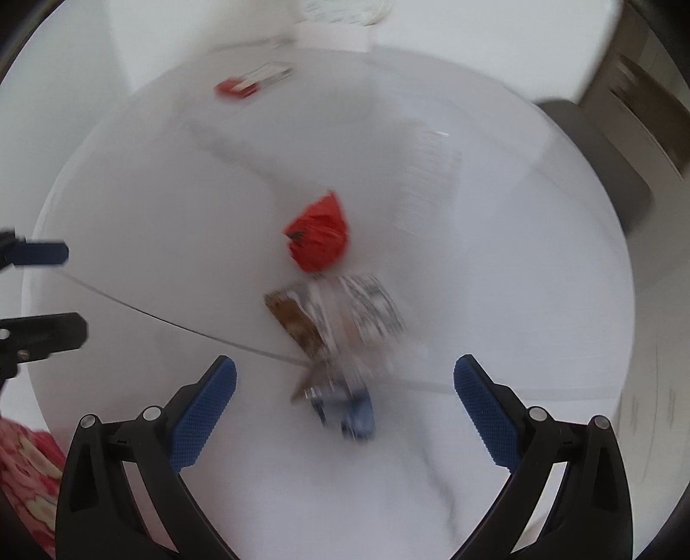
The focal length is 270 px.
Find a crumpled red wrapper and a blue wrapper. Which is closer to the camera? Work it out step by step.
Crumpled red wrapper: at (318, 235), depth ≈ 20.5 cm
Blue wrapper: at (351, 409), depth ≈ 17.2 cm
Compare the depths: 17.2 < 20.5
Closer: blue wrapper
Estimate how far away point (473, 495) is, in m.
0.156
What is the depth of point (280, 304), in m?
0.193
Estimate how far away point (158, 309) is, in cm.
20.7
